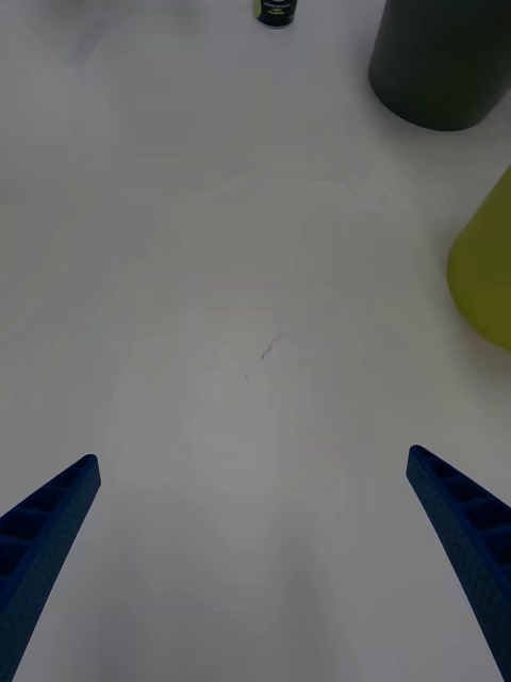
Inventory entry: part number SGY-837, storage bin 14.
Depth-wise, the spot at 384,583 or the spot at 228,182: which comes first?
The spot at 384,583.
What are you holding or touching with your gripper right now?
Nothing.
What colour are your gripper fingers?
My gripper fingers are dark blue.
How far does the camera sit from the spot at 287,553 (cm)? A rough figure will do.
30 centimeters.
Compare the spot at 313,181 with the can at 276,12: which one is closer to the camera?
The spot at 313,181.
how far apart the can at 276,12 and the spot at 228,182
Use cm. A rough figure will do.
27 centimeters.
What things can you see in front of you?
I can see a pale tabletop, a dark cylindrical object, a yellow-green rounded object, the bottom of a small dark labelled container, and my two blue gripper fingers.
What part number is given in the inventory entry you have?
The part number is SGY-837.
